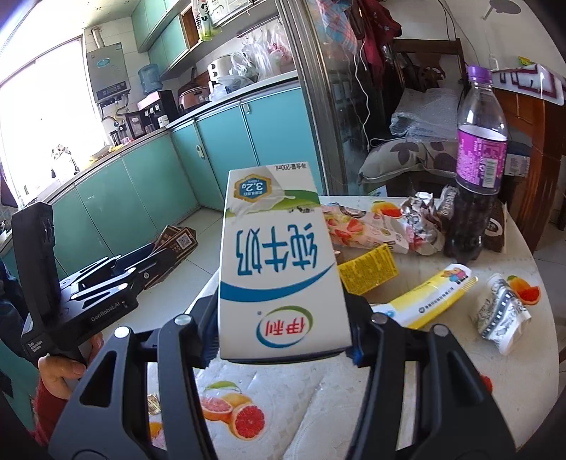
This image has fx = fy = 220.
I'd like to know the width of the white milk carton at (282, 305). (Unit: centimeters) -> 5.0cm.
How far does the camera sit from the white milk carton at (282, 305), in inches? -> 3.2in.
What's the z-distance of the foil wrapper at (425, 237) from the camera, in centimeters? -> 23.8cm.
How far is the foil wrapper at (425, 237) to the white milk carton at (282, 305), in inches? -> 9.6in.
